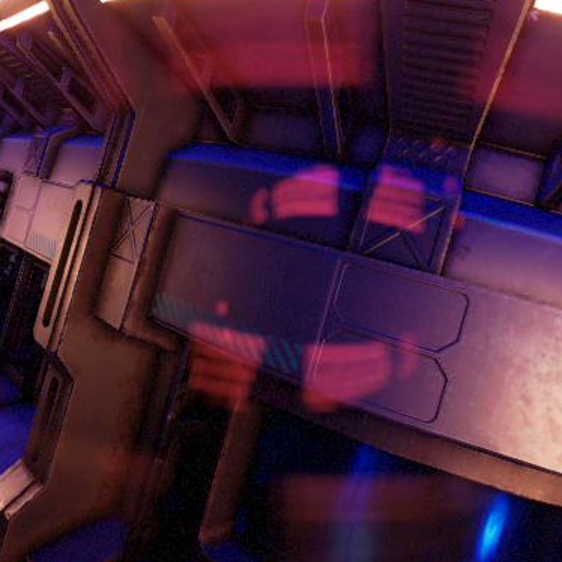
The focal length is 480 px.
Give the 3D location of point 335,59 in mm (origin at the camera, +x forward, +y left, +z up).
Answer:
(2220, -264, 1043)

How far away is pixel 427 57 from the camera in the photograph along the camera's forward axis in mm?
1912

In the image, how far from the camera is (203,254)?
2.65m

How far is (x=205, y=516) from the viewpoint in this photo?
10.2 ft

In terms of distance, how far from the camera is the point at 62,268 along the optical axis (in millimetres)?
3120

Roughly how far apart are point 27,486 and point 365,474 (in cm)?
206

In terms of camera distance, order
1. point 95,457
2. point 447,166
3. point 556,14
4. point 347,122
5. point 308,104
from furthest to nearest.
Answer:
point 95,457 → point 308,104 → point 347,122 → point 447,166 → point 556,14

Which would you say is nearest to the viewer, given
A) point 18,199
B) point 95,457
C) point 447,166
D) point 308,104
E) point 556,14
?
point 556,14

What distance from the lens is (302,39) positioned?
7.37 feet

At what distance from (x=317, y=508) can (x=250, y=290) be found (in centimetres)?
149

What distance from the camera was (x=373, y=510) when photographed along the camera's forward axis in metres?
2.80

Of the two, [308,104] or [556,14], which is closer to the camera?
[556,14]

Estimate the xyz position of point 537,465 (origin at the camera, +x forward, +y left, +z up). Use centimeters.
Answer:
(193, -107, -76)

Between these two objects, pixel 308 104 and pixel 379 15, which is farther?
pixel 308 104

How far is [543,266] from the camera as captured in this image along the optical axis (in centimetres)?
217

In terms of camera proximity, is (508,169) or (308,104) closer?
(508,169)

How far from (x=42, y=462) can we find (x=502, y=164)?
3200 mm

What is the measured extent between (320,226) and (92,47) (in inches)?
66.3

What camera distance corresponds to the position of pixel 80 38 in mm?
2939

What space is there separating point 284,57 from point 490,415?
1959 mm

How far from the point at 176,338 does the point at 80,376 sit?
622 millimetres

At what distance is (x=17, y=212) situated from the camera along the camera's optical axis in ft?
15.8

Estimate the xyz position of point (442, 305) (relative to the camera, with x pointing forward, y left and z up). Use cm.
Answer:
(202, -70, -11)
